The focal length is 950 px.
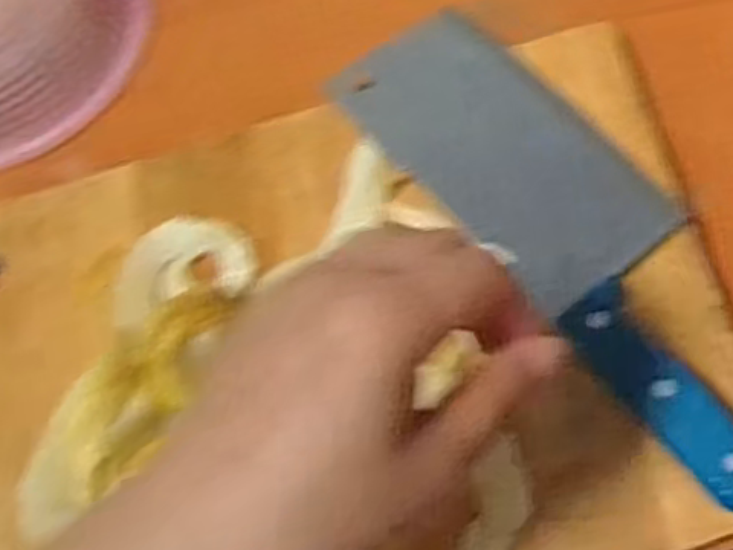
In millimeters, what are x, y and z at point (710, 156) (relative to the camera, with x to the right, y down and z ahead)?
(167, -57, 438)

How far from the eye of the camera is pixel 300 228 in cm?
45.7

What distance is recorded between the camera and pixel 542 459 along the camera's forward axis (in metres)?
0.387

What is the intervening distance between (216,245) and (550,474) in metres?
0.184

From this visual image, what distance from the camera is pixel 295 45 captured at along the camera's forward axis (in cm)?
50.8

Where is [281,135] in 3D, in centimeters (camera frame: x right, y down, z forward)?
(-3.6, -6.9, 49.0)

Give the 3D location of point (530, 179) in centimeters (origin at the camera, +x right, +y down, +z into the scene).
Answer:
(7.7, -4.4, 43.8)

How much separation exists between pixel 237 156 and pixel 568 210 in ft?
0.535

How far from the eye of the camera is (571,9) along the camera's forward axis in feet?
1.604

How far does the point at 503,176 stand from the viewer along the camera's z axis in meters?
0.443

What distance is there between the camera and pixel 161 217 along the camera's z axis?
0.483 metres

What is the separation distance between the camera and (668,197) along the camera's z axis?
0.415 metres

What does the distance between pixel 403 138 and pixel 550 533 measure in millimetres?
195

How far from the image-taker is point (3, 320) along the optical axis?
49.4cm

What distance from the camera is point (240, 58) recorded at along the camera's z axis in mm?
509

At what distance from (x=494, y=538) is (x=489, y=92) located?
0.672ft

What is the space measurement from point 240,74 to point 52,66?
10.1 centimetres

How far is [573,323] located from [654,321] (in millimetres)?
35
